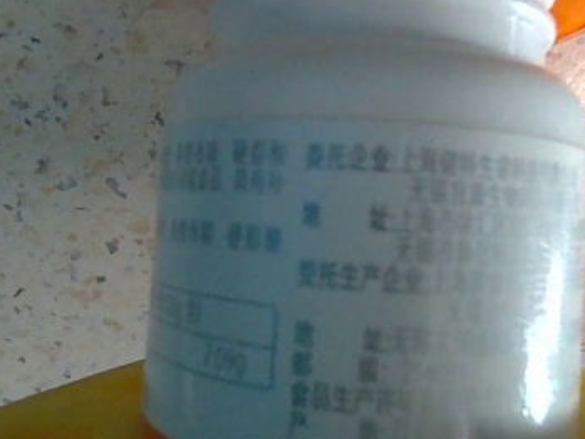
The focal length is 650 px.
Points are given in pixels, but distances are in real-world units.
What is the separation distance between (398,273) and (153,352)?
30 mm

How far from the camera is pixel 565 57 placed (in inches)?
4.18

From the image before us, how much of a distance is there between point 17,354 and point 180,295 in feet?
0.323

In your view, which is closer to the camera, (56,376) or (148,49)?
(148,49)

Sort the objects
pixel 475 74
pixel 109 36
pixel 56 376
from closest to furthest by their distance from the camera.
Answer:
pixel 475 74 → pixel 109 36 → pixel 56 376

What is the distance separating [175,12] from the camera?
107 mm

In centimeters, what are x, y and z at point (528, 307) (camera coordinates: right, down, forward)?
(2.3, 0.8, 6.3)

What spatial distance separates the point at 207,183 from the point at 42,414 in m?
0.035

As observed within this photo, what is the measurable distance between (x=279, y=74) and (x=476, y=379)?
0.034 m

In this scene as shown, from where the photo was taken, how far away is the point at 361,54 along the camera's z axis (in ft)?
0.195

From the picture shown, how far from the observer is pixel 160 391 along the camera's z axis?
0.232 feet

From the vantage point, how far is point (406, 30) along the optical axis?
6.1cm

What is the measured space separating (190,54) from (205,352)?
62 mm

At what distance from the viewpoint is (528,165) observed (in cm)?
6.2

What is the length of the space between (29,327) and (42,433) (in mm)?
75

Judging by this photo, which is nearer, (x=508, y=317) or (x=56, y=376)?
(x=508, y=317)

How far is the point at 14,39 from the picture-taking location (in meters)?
0.112

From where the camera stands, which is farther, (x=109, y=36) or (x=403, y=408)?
(x=109, y=36)

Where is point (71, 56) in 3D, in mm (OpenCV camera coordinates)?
(-38, -28, 113)

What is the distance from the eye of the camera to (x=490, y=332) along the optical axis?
6.1 centimetres

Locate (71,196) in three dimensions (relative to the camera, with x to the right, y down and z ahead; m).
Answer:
(-0.042, -0.005, 0.128)

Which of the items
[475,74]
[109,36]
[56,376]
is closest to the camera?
[475,74]

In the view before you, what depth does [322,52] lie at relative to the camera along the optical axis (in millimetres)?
60
